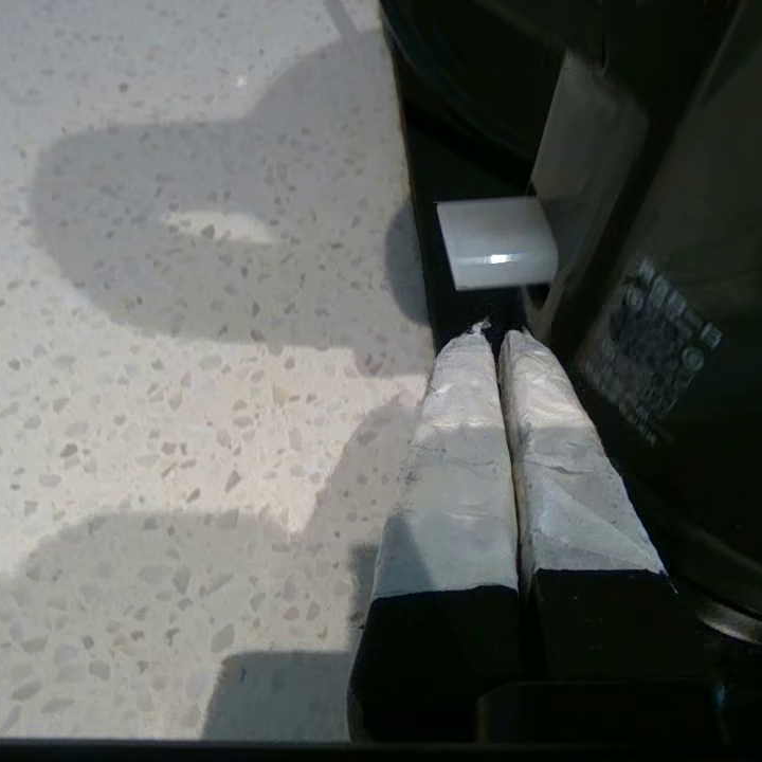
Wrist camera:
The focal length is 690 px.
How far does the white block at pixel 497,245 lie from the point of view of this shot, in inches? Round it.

5 in.

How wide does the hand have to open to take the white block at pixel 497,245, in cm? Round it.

I'd put it at 2 cm.

